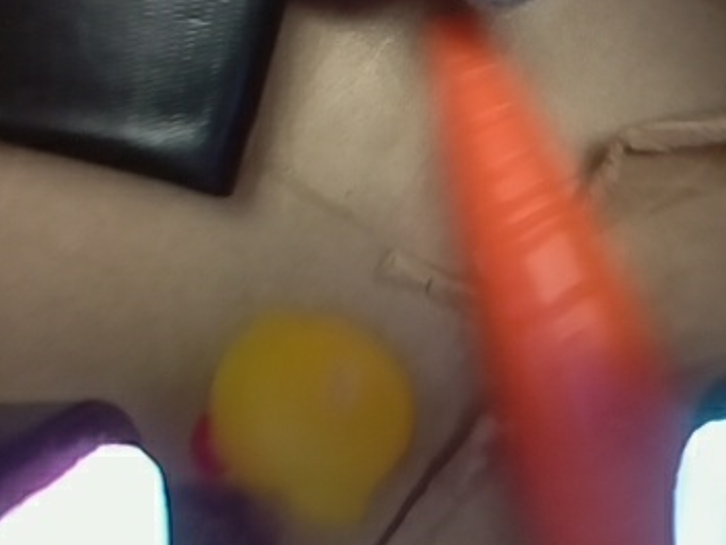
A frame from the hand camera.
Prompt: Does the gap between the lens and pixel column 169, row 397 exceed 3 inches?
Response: yes

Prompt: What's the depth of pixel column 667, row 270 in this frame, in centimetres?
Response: Looks like 13.1 centimetres.

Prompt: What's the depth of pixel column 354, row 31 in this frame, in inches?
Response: 5.0 inches, roughly.

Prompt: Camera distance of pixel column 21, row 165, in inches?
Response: 5.2 inches, roughly.

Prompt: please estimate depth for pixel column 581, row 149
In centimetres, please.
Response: It's 12.9 centimetres away.

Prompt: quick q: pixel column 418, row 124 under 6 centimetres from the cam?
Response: no

